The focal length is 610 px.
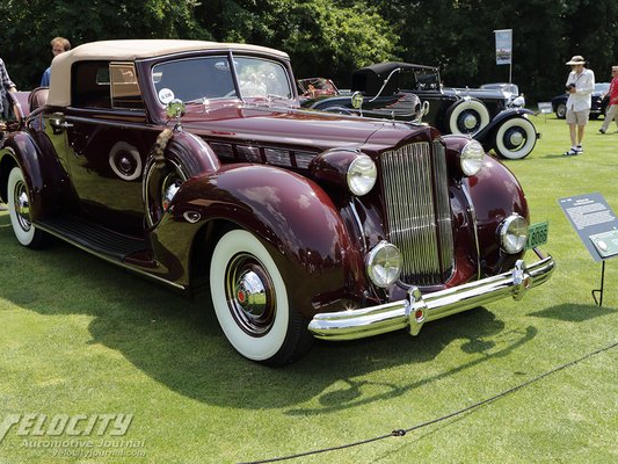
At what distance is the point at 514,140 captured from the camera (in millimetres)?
11385

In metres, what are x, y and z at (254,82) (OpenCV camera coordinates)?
(-0.43, -1.18, 4.82)

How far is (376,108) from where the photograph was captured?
11.9 meters

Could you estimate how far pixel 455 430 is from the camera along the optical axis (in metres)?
2.68

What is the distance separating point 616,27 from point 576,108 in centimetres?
2622

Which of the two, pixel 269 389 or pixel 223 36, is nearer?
pixel 269 389

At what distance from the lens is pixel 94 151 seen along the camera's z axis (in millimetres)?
4762

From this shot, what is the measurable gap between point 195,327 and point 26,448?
1390mm

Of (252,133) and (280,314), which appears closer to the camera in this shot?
(280,314)

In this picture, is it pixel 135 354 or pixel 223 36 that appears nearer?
pixel 135 354

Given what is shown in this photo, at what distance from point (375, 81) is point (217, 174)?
29.7ft

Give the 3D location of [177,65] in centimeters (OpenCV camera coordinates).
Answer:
(-96, -122, 447)

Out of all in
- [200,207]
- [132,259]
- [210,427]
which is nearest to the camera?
[210,427]

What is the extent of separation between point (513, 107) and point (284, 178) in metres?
10.5

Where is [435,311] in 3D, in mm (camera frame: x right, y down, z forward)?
(623, 391, 3009)

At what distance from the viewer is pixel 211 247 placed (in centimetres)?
355

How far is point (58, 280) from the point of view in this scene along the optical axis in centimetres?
475

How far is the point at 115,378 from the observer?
10.5 ft

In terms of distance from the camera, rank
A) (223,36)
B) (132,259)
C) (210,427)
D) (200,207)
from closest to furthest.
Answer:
(210,427) → (200,207) → (132,259) → (223,36)

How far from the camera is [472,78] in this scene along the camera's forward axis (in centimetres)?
3273

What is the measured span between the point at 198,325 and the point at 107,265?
161 centimetres

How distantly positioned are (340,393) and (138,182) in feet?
7.60

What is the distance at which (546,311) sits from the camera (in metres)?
4.02
